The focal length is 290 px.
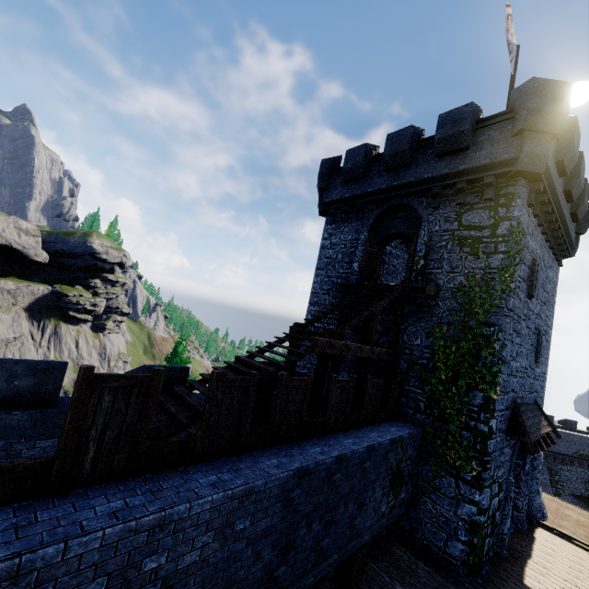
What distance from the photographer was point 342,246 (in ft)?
54.0

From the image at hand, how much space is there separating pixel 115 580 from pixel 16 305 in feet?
262

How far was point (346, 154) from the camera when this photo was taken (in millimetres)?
16438

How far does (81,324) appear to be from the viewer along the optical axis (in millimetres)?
75875

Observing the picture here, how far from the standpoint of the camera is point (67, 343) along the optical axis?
6906 centimetres

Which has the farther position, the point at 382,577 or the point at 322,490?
the point at 382,577

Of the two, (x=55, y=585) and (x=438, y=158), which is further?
(x=438, y=158)

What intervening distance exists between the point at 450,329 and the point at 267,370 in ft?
25.4

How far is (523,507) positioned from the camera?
13477mm

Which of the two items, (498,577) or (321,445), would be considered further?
(498,577)

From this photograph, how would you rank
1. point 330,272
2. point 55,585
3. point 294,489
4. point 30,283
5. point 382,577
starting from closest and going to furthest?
point 55,585 → point 294,489 → point 382,577 → point 330,272 → point 30,283

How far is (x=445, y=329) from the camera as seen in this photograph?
37.8 feet

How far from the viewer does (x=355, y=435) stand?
8.84 metres

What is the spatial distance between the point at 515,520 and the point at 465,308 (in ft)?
35.5

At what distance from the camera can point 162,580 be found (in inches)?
162

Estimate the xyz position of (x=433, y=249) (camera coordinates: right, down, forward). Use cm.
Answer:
(595, -191, 1258)

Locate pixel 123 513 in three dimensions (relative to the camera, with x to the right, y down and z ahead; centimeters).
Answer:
(-224, 287, 386)

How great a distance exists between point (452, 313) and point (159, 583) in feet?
37.3

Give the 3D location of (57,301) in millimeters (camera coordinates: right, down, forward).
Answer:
(-54920, 1600, 68250)

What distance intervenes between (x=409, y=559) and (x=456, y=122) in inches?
640

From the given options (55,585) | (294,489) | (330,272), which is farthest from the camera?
(330,272)

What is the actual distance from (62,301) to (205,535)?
8239 cm

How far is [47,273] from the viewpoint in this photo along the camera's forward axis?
235 feet
